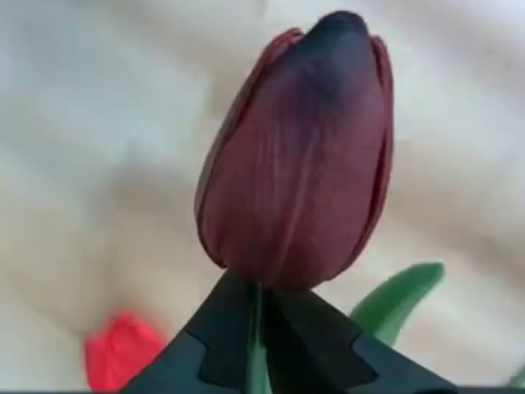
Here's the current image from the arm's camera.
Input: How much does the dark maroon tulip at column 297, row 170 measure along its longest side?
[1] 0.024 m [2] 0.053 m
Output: [2] 0.053 m
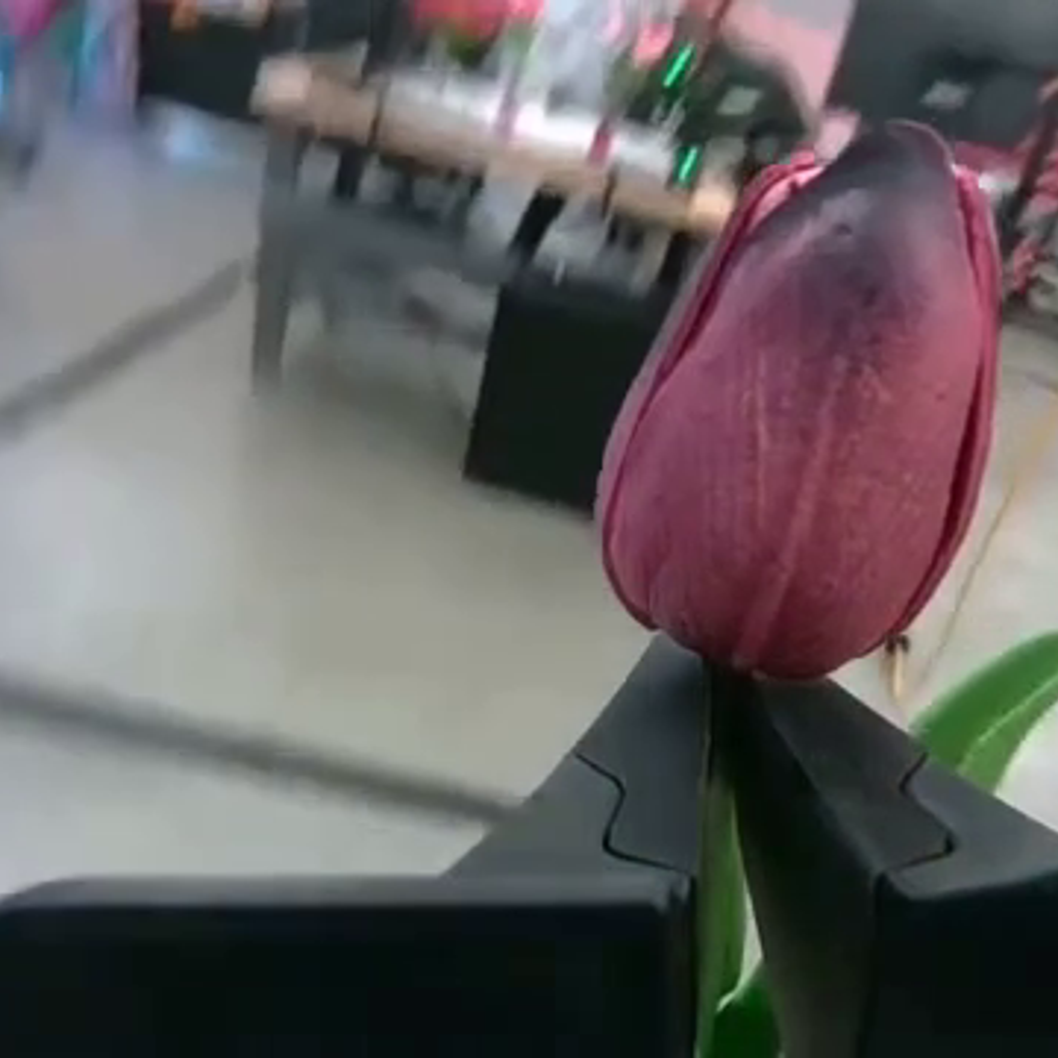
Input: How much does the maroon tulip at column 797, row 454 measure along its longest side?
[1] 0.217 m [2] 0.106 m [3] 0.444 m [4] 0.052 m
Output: [4] 0.052 m
